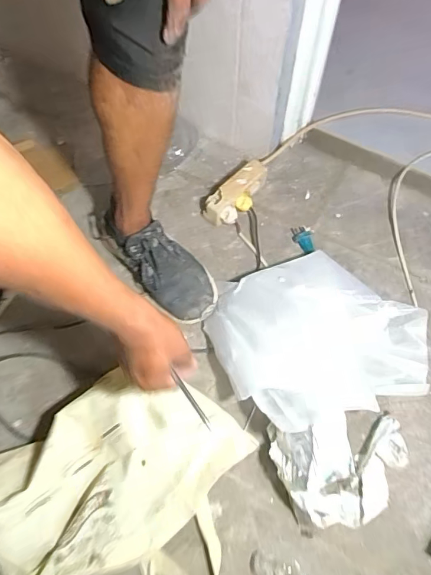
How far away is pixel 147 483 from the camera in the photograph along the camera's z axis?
2.090 ft

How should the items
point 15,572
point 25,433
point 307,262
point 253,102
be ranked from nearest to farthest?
1. point 15,572
2. point 25,433
3. point 307,262
4. point 253,102

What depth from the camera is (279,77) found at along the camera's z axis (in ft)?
2.749

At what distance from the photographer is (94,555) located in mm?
580

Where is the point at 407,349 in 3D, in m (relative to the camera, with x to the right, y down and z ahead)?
(0.325, 0.105, 0.753)

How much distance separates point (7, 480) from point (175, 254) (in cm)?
44.3

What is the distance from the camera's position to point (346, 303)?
2.379 feet

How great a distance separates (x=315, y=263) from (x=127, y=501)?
0.479m

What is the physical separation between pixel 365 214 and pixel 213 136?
380 mm

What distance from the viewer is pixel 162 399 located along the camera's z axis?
679 mm

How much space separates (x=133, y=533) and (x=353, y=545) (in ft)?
1.024

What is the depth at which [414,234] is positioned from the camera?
911 mm

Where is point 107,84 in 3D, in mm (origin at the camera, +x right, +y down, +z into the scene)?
(-140, -264, 583)

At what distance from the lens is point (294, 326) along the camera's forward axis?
0.712 meters

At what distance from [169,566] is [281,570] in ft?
0.501

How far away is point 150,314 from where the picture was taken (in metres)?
0.460

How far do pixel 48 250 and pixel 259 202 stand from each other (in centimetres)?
66.6

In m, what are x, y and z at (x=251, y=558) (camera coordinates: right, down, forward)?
(0.051, 0.378, 0.605)

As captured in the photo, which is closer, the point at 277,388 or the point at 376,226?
the point at 277,388

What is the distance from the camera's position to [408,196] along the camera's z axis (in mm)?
965

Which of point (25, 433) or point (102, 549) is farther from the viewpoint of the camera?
point (25, 433)

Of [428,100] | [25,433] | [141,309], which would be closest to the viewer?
[141,309]

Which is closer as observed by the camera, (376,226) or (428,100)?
(376,226)
